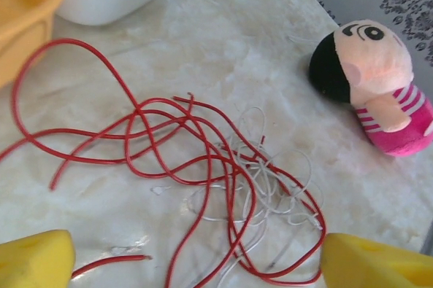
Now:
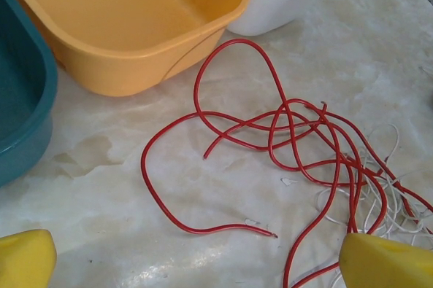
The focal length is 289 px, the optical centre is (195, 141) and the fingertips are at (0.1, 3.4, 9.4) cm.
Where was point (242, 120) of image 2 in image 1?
[94, 132]
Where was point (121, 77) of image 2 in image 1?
out of view
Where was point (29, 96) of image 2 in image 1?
out of view
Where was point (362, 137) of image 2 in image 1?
[232, 124]
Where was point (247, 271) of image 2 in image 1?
out of view
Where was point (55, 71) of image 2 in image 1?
out of view
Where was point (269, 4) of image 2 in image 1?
out of view
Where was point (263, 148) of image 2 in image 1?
[122, 160]
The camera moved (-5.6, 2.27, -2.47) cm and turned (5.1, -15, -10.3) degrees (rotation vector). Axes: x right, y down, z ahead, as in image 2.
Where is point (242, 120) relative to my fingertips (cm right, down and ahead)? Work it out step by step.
Match in image 1: (94, 132)
Lens distortion: small
With the camera's turn undone = (94, 132) rotated by (-5.1, 15, 10.3) degrees = (174, 147)
Shift in x = 174 - 242 = -68 px
Pixels from centre = 174 - 195 = -21 px
Depth = (focal length * move right - pixels from centre * move ahead) / shift = (289 * (-5.6) - (-21) * (-2.47)) / (-68) = (-1618.4 - 51.87) / (-68) = -1670.27 / (-68) = 24.6 cm
Right of the camera = (x - centre x) * depth / focal length = (242 - 195) * 24.6 / 289 = 4.0 cm
Down from the camera = (y - centre y) * depth / focal length = (120 - 141) * 24.6 / 289 = -1.8 cm
Offset = (right, down, depth) - fingertips = (4.0, -1.8, 24.6) - (0.1, 3.4, 9.4) = (3.9, -5.2, 15.2) cm
Between the fingers? no
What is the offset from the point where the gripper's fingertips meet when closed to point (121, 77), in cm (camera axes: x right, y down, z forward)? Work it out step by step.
Match in image 1: out of view, so can't triangulate
Depth by eye: about 19.2 cm
Right of the camera = (x - centre x) * depth / focal length = (121 - 195) * 19.2 / 289 = -4.9 cm
Down from the camera = (y - centre y) * depth / focal length = (77 - 141) * 19.2 / 289 = -4.3 cm
Offset = (right, down, depth) - fingertips = (-4.9, -4.3, 19.2) - (0.1, 3.4, 9.4) = (-5.0, -7.7, 9.8) cm
Between the fingers? no
